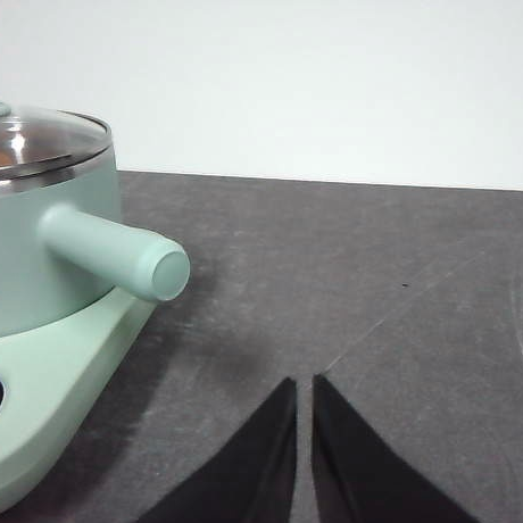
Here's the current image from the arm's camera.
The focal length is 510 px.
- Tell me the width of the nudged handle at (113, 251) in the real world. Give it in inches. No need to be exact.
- 1 inch
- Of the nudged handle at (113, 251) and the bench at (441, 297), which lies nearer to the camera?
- the nudged handle
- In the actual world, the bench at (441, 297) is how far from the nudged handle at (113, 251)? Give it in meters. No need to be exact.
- 0.29 meters
